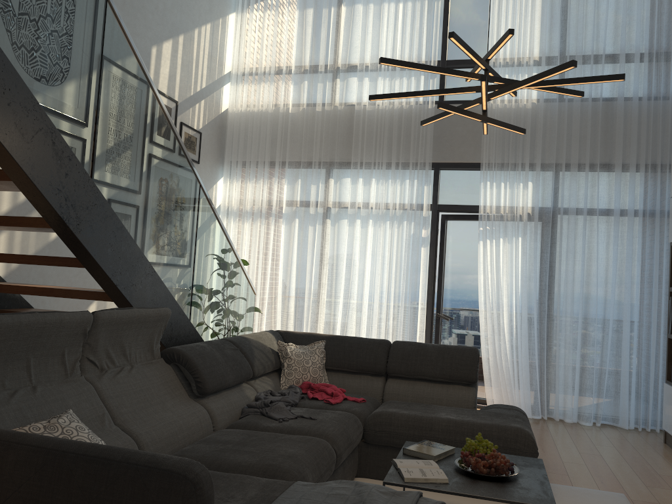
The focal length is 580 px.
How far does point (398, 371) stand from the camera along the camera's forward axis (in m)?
4.19

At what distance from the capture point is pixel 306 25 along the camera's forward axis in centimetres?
643

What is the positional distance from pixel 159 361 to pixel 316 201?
3503 mm

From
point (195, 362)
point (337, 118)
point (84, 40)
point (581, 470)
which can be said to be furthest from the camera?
point (337, 118)

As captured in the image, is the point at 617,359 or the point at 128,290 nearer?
the point at 128,290

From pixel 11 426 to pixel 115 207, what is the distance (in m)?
1.25

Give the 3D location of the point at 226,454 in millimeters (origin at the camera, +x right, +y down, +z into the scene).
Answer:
(-471, 873, 2510)

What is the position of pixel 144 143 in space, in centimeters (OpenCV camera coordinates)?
(-104, -59, 317)

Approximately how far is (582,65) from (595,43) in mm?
242

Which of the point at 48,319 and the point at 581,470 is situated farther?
the point at 581,470

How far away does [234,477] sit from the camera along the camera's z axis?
2220 millimetres

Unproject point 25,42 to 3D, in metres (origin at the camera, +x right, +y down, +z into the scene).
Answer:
(-1.25, -0.84, 2.34)

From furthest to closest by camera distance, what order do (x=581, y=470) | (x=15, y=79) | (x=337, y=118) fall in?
(x=337, y=118) → (x=581, y=470) → (x=15, y=79)

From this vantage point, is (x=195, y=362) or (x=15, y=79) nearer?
(x=15, y=79)

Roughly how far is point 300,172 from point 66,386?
4287 millimetres

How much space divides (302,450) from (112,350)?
100cm

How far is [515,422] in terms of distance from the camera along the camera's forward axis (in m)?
3.48

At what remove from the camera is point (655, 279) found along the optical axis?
5.30 meters

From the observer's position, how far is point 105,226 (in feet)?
9.25

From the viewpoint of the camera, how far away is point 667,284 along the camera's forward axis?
5400 mm

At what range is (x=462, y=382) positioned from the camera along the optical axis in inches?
161

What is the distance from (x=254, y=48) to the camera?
6593 mm

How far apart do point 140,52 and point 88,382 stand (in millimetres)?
3425
